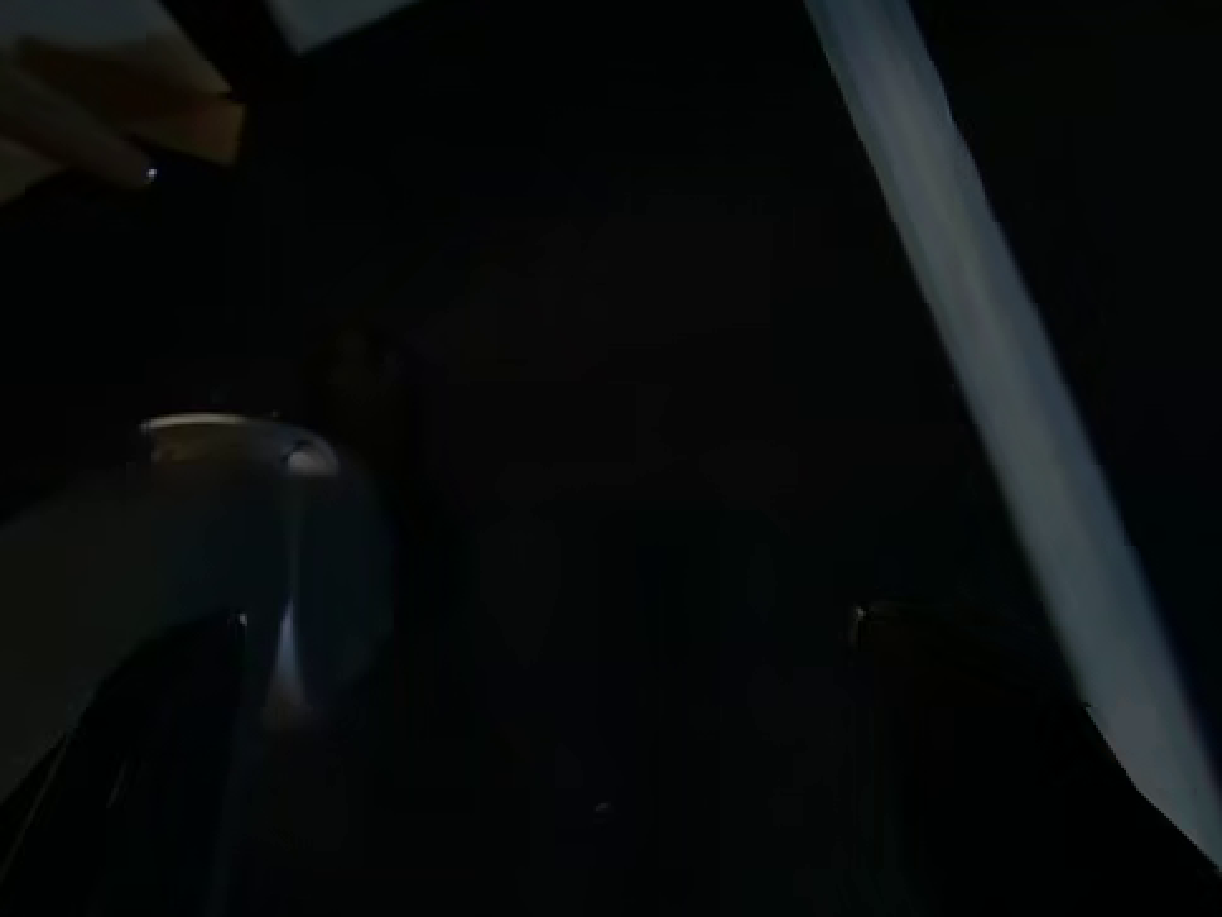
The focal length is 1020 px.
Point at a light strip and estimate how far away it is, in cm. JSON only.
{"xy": [950, 329], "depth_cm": 65.3}
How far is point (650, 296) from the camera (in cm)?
65.5
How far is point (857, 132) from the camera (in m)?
0.645
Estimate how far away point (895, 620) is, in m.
0.104
